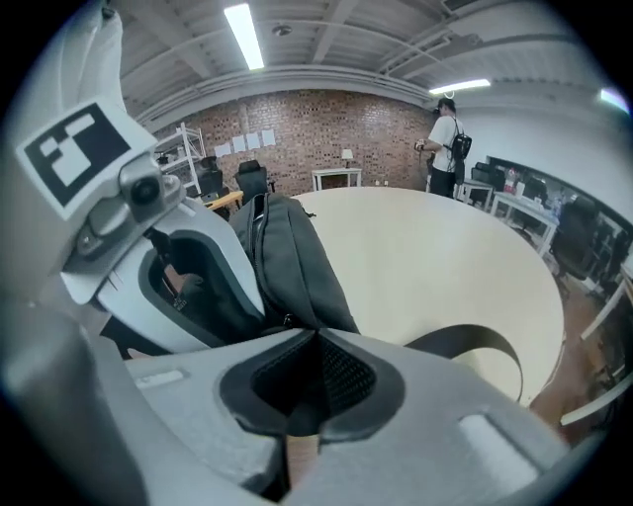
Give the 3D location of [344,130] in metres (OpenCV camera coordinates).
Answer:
(0.489, -2.454, 2.426)

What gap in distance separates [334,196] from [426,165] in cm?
423.0

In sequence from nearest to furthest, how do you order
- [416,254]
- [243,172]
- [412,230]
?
1. [416,254]
2. [412,230]
3. [243,172]

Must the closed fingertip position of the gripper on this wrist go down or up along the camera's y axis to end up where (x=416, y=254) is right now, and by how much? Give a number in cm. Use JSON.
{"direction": "up", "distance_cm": 5.3}

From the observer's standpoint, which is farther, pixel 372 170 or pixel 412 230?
pixel 372 170

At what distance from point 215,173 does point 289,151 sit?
4.934 feet

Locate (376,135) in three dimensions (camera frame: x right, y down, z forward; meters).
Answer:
(1.201, -2.539, 2.566)

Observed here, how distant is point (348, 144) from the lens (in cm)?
259.4

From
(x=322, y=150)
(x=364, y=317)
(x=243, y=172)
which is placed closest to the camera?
(x=364, y=317)

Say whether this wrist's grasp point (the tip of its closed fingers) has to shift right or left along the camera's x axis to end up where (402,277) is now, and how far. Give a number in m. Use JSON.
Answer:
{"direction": "right", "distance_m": 0.134}

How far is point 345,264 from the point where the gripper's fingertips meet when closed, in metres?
0.159

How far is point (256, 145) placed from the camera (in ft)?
7.384

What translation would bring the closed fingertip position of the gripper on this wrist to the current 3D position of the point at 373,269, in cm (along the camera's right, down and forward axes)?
(9.4, -2.9, 12.8)

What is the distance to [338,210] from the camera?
0.505 meters

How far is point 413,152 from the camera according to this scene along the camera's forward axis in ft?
9.442

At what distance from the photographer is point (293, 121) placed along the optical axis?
7.070 ft

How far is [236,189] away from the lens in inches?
101.12

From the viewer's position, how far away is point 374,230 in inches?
13.89

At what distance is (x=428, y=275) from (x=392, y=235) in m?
0.140

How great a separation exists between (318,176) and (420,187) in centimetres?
301.1

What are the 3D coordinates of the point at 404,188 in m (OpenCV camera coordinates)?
(2.162, -1.713, 3.350)

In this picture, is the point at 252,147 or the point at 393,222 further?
the point at 252,147

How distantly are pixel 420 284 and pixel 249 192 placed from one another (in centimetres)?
258.5

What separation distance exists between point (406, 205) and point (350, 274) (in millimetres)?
456

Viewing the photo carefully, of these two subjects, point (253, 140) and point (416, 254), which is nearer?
point (416, 254)

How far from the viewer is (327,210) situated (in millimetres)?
505

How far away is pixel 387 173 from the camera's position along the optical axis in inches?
121.09
